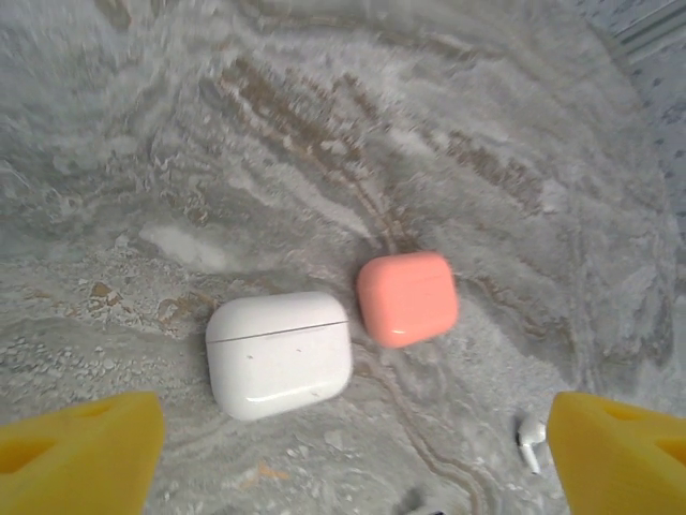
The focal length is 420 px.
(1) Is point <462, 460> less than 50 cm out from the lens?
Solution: yes
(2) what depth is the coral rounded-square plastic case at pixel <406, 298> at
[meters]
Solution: 0.200 m
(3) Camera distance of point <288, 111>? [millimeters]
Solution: 208 mm
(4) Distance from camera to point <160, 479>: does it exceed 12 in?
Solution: no
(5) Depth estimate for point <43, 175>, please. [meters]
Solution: 0.139 m
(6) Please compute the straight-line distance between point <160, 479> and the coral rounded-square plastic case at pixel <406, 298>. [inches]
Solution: 4.8 in
